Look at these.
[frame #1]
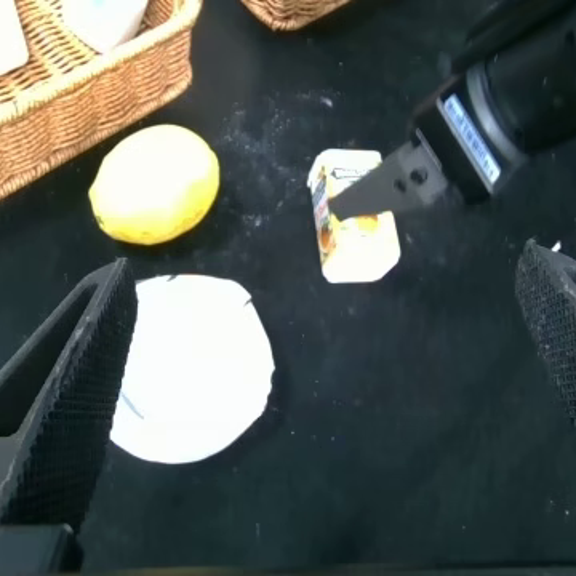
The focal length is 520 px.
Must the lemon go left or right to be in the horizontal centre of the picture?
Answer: right
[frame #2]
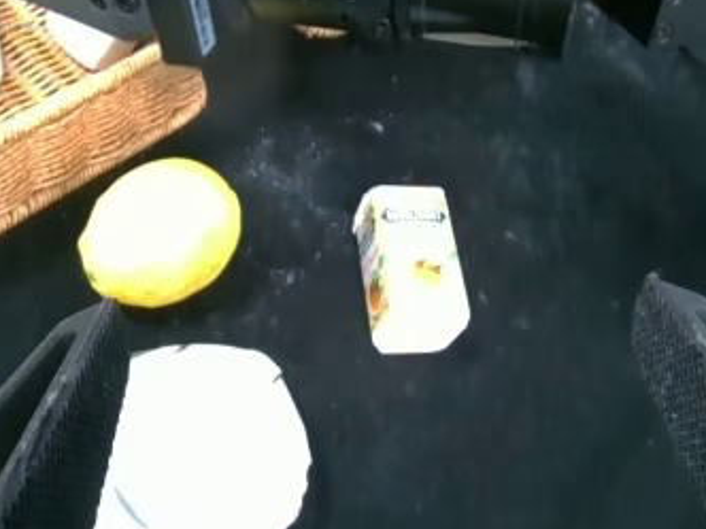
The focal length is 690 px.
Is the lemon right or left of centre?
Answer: left
